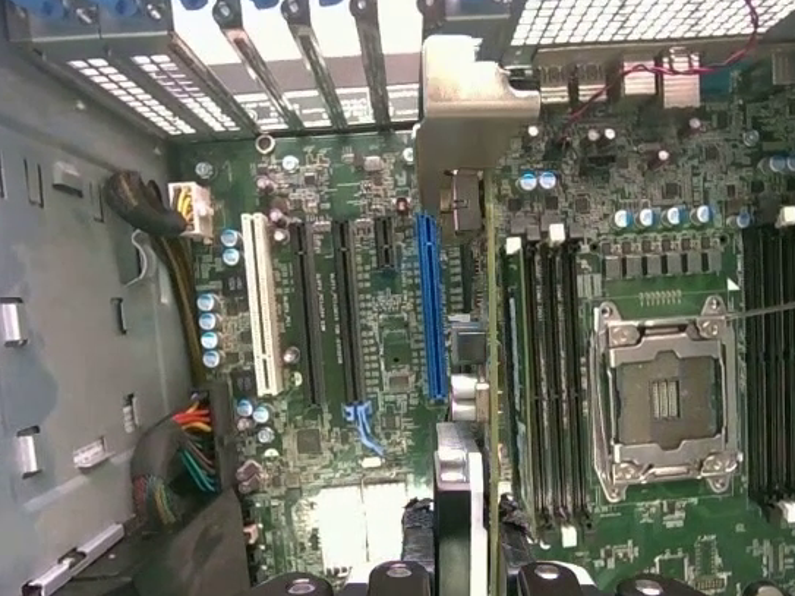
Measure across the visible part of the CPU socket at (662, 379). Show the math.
True size: about 8.5 cm
Endpoints: (659, 319), (668, 480)
Size in pixels = sqrt((668 - 659)^2 + (480 - 319)^2) = 161 px
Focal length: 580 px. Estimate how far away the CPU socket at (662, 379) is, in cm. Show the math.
Distance from the camera = focal length * true size / size in pixels = 580 * 8.5 / 161 = 30.6 cm
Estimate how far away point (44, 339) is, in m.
0.184
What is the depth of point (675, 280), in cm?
29.7
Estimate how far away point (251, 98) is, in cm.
23.9
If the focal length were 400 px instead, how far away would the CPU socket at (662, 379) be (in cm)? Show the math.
Distance from the camera = focal length * true size / size in pixels = 400 * 8.5 / 161 = 21.1 cm
